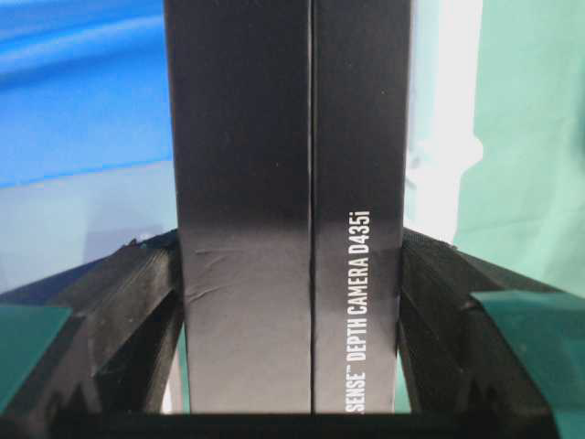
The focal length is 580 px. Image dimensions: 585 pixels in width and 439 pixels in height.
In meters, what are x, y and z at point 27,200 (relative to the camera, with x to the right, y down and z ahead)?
(-0.172, -0.010, 0.391)

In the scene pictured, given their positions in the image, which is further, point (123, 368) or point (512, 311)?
point (123, 368)

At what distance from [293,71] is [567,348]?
0.075 metres

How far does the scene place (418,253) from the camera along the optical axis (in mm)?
130

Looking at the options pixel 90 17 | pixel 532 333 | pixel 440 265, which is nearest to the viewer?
pixel 532 333

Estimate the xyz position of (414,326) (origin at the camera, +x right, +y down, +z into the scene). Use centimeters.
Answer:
(3.1, 2.6, 13.7)

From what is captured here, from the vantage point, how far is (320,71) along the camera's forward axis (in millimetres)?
125

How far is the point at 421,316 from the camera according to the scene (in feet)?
0.417

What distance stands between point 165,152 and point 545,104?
0.997ft

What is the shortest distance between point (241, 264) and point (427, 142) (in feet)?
0.555

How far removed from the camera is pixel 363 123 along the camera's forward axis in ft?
0.423

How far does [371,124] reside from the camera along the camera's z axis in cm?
12.9

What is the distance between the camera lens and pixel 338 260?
0.449 ft

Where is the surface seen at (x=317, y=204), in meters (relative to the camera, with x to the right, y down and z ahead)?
(0.008, -0.002, 0.133)

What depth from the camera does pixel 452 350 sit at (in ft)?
0.359

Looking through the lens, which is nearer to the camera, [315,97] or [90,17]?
[315,97]

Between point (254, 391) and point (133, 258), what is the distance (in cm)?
4.5

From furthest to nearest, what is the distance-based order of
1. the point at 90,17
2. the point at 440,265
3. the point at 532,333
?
the point at 90,17
the point at 440,265
the point at 532,333

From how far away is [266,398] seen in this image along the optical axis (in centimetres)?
14.4

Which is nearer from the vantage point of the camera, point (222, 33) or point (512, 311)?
point (512, 311)

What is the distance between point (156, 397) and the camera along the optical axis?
5.36 inches

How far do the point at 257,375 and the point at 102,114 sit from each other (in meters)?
0.252

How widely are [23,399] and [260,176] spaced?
2.58 inches
